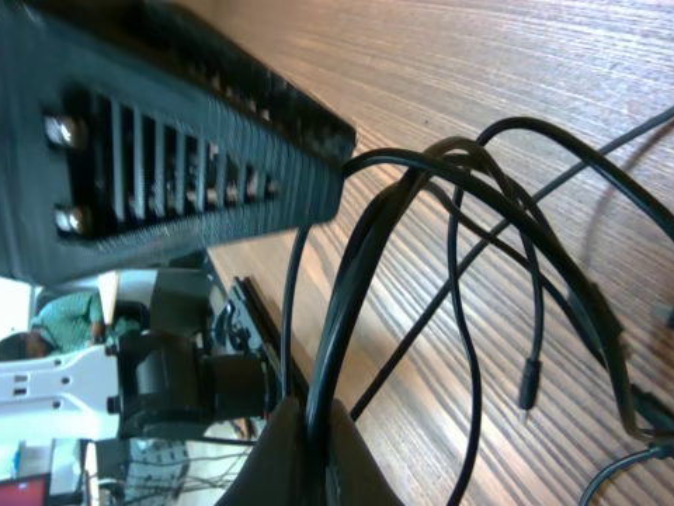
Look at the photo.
Tell me if the spot at pixel 6,169 is beyond 5.8 inches from the camera.
Answer:
no
How much distance separates the camera from the spot at pixel 538,409? (in inches)
Answer:
Maybe 9.6 inches.
Distance of the spot at pixel 256,63 from the lens? (in inches)
Answer:
About 5.4 inches.
how far apart the spot at pixel 69,172 and the spot at pixel 75,86
(in inches)
Answer:
That's roughly 0.7 inches.
